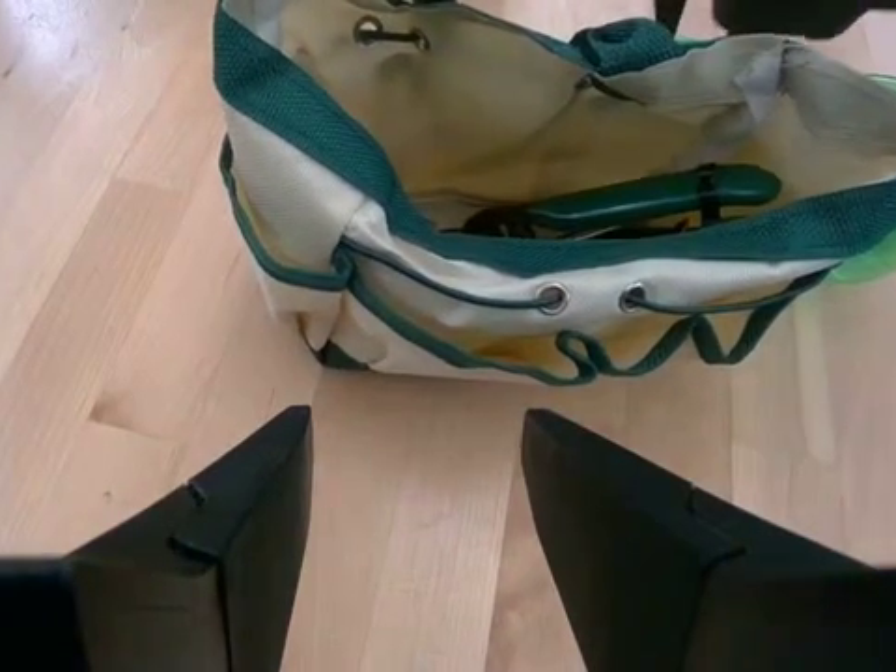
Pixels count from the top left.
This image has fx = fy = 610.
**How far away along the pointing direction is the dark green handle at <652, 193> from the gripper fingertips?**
The dark green handle at <652, 193>: 13.5 centimeters.

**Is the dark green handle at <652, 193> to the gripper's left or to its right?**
Right, as far as I can tell.

